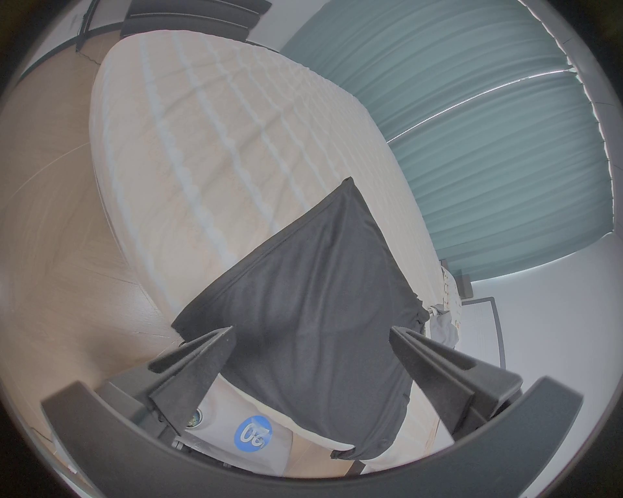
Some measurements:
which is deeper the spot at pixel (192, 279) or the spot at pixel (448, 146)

the spot at pixel (448, 146)

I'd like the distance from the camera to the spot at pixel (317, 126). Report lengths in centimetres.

approx. 38.0 centimeters

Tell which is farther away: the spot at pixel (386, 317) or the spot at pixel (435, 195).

the spot at pixel (435, 195)

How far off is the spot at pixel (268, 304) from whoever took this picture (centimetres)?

approx. 18.5 centimeters

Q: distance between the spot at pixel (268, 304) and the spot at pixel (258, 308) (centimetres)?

approx. 1.3 centimeters

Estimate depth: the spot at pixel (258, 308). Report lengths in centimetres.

approx. 17.6 centimeters

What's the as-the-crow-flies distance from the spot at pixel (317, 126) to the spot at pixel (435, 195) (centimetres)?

approx. 146.2 centimeters

